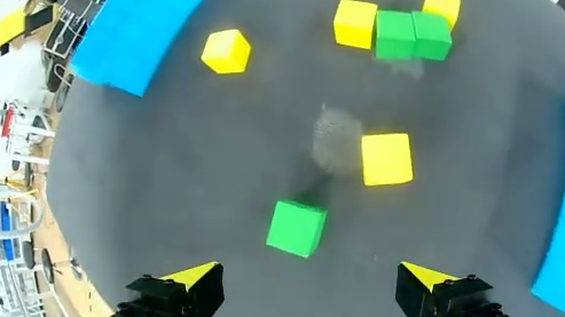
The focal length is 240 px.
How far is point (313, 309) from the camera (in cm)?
17.0
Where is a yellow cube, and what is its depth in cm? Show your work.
Location: (387, 158)
Opposite edges: (385, 134), (388, 184)
Span in pixels = √((388 - 385)² + (184 - 134)²) = 50 px
Real span ≈ 3.0 cm
Depth = focal length × real span / span in pixels = 240 × 3.0 / 50 = 14.4 cm
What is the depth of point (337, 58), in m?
0.18
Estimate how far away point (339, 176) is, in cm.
17.3
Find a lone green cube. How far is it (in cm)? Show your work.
Location: (297, 228)
Opposite edges: (288, 252), (303, 204)
Span in pixels = √((303 - 288)² + (252 - 204)²) = 50 px
Real span ≈ 3.2 cm
Depth = focal length × real span / span in pixels = 240 × 3.2 / 50 = 15.4 cm
